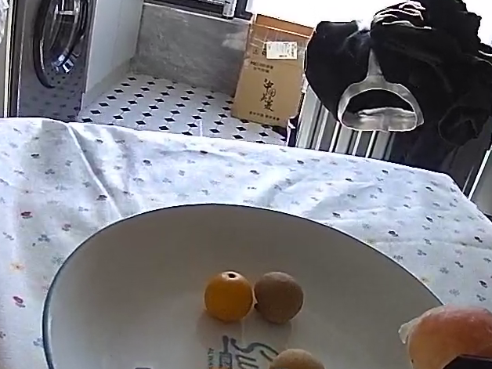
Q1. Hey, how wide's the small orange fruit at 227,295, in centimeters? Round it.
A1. ~3 cm

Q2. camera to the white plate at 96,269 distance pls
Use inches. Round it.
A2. ~11 in

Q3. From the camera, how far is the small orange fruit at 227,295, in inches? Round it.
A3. ~12 in

